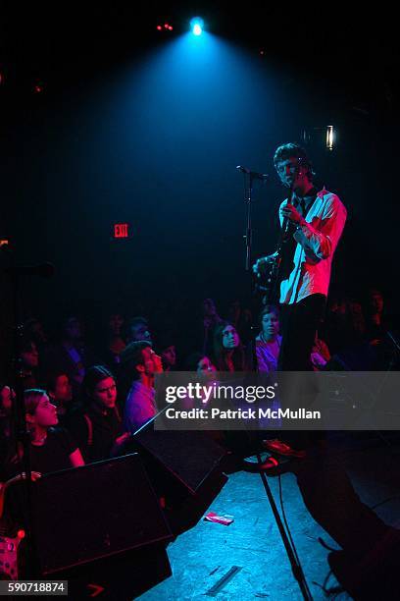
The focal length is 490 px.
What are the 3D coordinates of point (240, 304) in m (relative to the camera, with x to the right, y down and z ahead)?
(0.60, 0.07, 7.28)

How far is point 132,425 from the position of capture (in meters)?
4.18

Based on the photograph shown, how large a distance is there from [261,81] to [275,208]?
79.7 inches

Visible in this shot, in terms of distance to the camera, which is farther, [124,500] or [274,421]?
[274,421]

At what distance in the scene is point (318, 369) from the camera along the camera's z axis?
5.98m

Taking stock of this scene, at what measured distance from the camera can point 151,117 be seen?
802 centimetres

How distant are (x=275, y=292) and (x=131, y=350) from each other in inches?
69.3

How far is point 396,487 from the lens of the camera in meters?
3.65

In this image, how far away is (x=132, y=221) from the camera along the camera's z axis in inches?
328

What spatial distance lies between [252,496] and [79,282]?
5.41m

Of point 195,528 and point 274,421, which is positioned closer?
point 195,528

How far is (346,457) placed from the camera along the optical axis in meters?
4.32

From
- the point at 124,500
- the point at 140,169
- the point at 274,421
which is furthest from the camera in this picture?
the point at 140,169

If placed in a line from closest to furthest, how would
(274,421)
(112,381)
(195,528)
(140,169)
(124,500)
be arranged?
(124,500) → (195,528) → (112,381) → (274,421) → (140,169)

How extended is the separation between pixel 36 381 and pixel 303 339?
279 centimetres

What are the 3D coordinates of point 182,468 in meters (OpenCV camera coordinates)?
(-0.11, 1.06, 3.10)

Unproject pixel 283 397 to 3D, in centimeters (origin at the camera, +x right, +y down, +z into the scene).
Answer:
(86, 99, 505)

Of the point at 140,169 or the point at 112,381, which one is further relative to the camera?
the point at 140,169

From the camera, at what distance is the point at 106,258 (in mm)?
8320

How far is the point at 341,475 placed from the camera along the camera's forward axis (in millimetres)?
3883

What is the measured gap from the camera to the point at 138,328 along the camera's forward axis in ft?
19.6

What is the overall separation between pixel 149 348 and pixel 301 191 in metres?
2.34

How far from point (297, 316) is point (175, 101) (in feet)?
15.2
